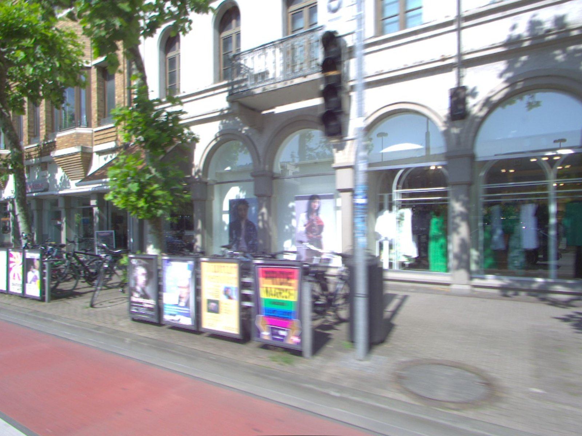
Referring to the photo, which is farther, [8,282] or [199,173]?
[199,173]

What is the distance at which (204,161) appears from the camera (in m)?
11.0

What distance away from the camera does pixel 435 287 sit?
24.6 feet

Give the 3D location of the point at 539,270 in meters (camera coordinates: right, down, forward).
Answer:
(6.44, 1.32, 9.11)

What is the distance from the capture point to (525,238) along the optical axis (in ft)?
24.0

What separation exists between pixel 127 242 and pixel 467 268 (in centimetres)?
1579

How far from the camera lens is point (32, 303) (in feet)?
22.8

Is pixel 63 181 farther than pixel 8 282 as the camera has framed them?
Yes

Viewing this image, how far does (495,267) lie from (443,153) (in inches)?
110

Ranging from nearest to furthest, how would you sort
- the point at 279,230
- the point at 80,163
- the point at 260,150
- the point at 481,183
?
the point at 481,183 → the point at 260,150 → the point at 279,230 → the point at 80,163

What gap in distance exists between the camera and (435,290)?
24.3ft

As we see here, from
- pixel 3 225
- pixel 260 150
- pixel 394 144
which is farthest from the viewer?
pixel 3 225

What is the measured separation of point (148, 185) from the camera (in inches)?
281

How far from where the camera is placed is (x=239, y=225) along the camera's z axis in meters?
11.2

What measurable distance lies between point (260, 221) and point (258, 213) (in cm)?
23

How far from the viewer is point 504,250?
740 cm

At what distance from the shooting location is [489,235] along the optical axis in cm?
759

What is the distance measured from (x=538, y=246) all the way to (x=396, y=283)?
2.93 metres

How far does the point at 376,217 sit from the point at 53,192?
543 inches

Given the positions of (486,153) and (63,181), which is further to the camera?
(63,181)

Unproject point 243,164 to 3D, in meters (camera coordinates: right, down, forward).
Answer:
(-1.44, -1.58, 10.90)

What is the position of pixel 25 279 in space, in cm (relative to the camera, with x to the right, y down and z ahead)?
(-541, 122, 737)

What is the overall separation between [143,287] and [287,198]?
5807 millimetres
